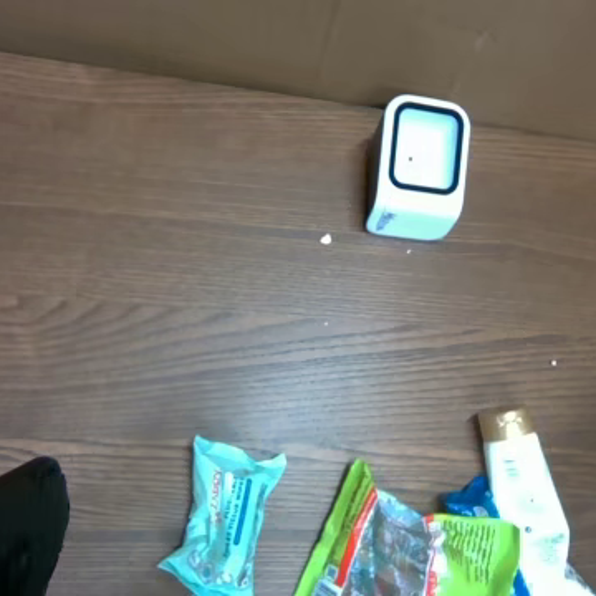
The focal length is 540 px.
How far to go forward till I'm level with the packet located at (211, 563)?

Still 210mm.

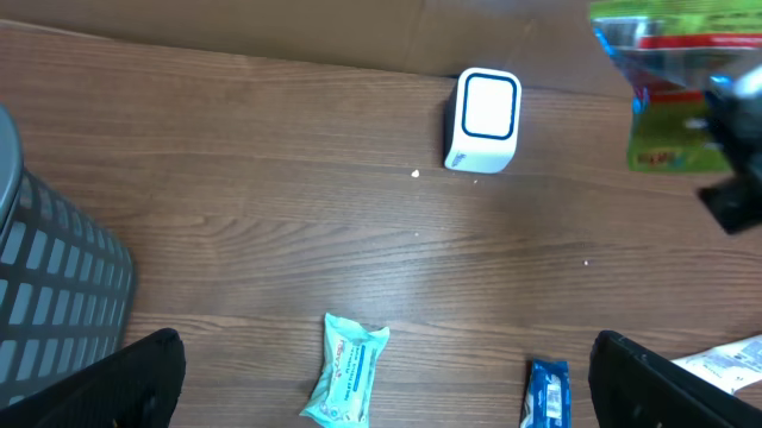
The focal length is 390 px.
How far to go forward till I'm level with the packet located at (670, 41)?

Still 216mm.

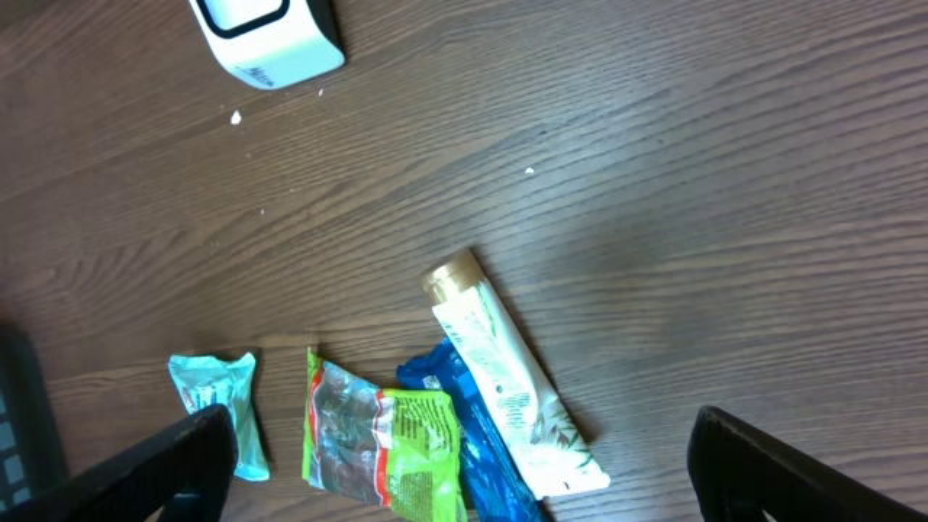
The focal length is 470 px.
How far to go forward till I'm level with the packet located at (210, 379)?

Still 273mm.

